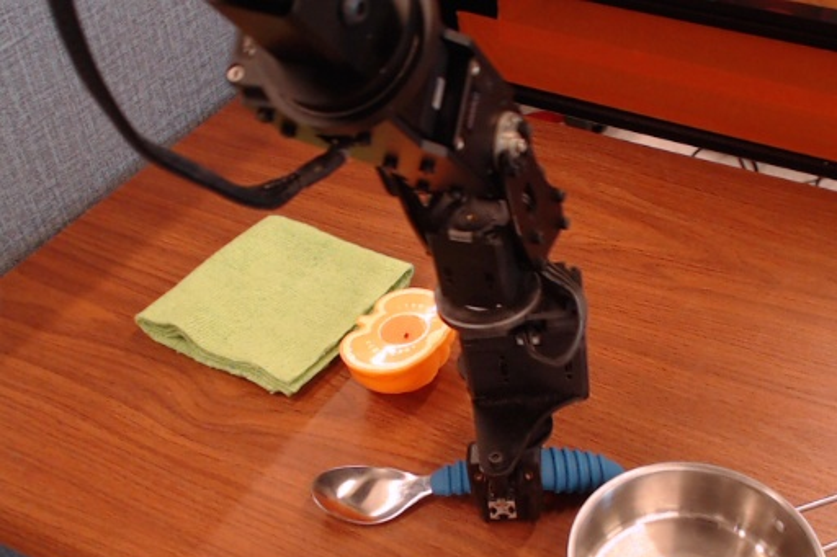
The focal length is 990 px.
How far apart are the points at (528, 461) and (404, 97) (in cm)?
17.9
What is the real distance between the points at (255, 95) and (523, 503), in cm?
21.0
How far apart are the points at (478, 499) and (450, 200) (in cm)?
12.2
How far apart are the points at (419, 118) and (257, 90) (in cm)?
4.3
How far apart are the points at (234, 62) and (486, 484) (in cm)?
19.1
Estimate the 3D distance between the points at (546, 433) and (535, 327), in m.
0.105
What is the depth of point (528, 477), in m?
0.390
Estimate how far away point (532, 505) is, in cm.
41.7
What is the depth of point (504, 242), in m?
0.338
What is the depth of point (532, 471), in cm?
38.7
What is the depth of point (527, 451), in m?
0.389
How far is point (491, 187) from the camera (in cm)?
30.7
